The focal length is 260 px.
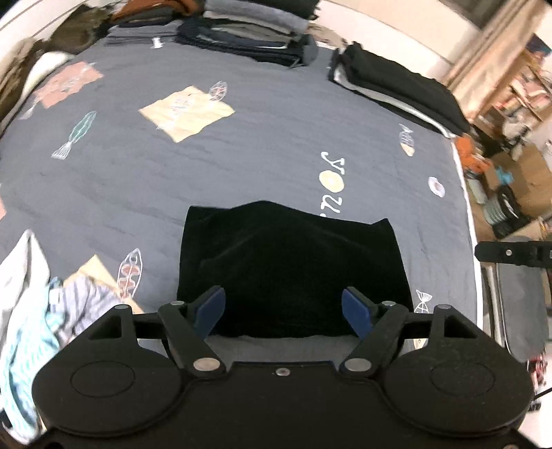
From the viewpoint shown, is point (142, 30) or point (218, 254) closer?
point (218, 254)

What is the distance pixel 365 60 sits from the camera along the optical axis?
696mm

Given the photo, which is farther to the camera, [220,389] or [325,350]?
[325,350]

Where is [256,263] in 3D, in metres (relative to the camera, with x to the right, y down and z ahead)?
(-0.041, 0.060, 0.401)

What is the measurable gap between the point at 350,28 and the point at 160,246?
1804 mm

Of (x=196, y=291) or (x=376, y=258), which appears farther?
(x=376, y=258)

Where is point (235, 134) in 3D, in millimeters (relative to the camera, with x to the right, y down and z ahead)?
(-115, -218, 592)

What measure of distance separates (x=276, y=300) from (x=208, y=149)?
368 millimetres

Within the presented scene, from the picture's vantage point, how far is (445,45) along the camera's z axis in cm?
123.6

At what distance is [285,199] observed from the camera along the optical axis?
546mm

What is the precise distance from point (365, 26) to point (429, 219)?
1.515 meters

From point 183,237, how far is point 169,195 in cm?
12.7

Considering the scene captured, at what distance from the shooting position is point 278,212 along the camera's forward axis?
1.467 ft

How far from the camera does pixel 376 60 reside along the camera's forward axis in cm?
72.5

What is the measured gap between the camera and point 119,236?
0.418 meters

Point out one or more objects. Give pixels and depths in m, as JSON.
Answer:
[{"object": "folded black garment", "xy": [290, 269], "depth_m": 0.415}]

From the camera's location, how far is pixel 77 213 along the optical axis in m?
0.405

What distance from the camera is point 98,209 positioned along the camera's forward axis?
16.73 inches
